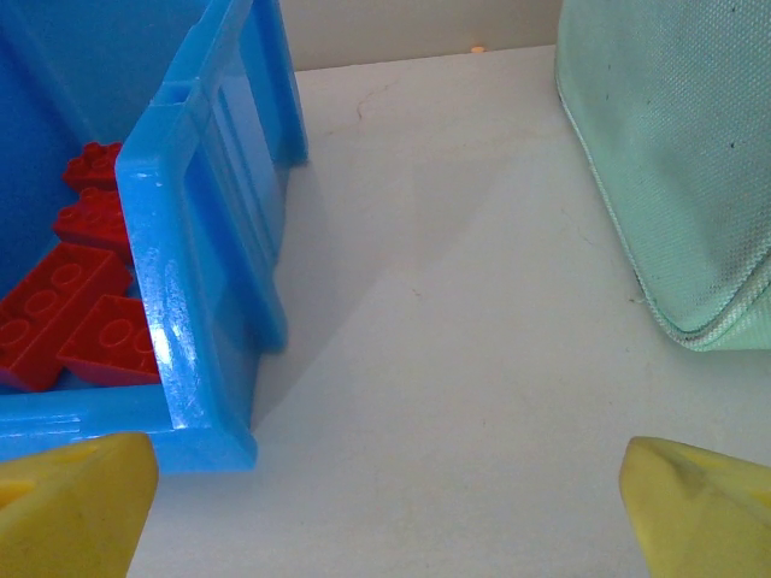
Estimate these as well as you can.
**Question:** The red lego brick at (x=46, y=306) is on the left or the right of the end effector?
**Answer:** Left

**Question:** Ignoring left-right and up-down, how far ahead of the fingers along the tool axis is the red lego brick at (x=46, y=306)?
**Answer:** 0.10 meters

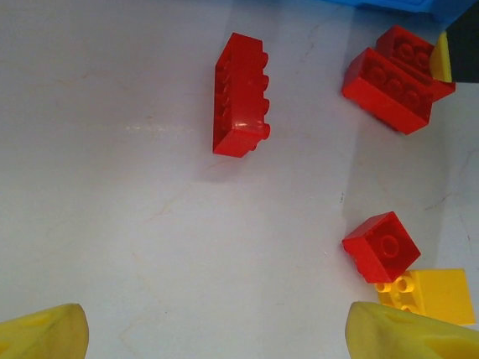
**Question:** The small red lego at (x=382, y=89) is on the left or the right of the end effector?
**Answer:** Right

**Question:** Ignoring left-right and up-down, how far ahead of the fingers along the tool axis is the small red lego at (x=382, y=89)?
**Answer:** 0.17 meters

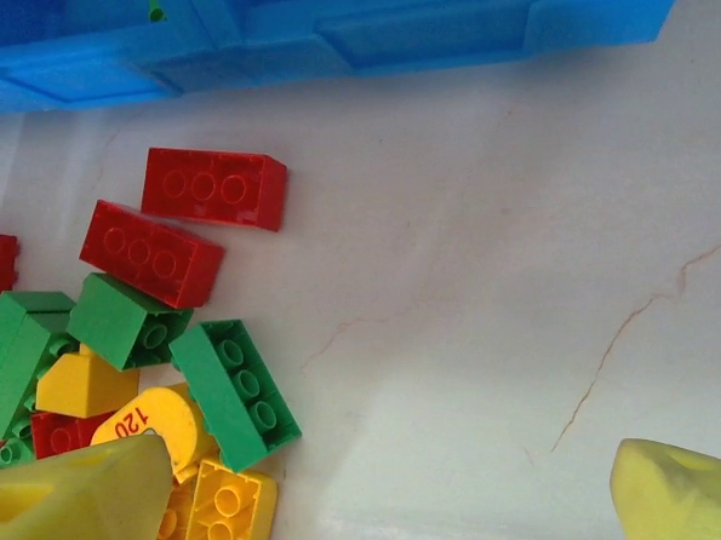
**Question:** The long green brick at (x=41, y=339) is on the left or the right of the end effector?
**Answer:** Left

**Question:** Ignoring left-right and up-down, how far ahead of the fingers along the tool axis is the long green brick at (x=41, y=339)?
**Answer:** 0.12 meters

